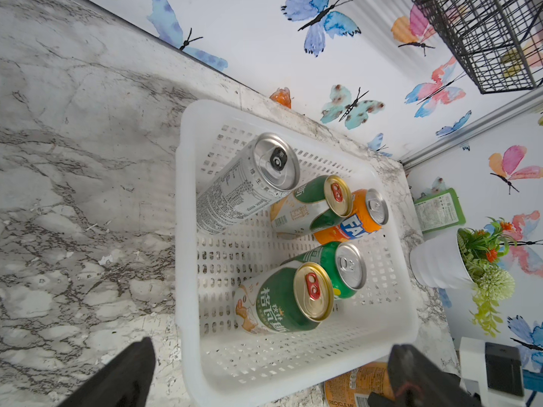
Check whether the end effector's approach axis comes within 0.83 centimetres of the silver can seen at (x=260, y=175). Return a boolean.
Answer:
False
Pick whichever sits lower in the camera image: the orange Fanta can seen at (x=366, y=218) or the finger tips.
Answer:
The finger tips.
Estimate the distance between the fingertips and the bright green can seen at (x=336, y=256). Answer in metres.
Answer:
0.205 metres.
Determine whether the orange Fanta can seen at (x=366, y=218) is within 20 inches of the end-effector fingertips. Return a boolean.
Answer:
True
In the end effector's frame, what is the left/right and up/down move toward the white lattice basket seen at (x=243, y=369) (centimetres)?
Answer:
Left by 2.5 centimetres, down by 13.4 centimetres.
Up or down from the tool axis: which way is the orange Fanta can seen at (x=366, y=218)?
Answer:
Down.
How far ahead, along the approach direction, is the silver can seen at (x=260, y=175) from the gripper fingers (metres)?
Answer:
0.138 metres.
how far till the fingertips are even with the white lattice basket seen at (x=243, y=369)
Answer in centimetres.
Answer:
8.2 centimetres.
